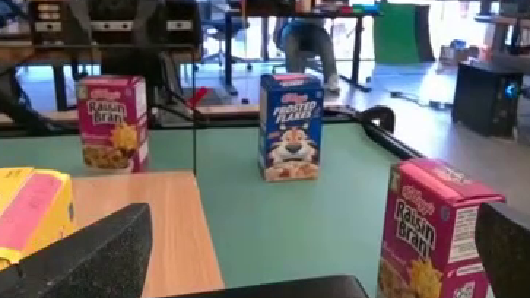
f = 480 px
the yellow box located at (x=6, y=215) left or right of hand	Left
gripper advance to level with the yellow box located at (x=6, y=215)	4.1cm
